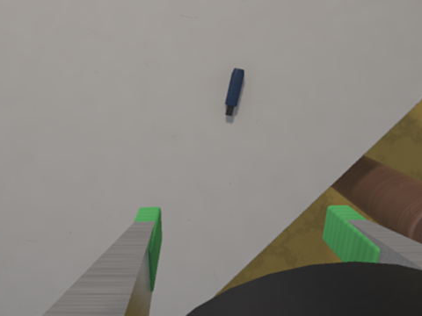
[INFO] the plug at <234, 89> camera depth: 296 mm
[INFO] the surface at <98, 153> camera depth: 320 mm
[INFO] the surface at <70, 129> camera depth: 309 mm
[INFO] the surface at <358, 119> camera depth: 327 mm
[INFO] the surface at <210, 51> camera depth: 294 mm
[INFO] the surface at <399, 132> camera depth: 1174 mm
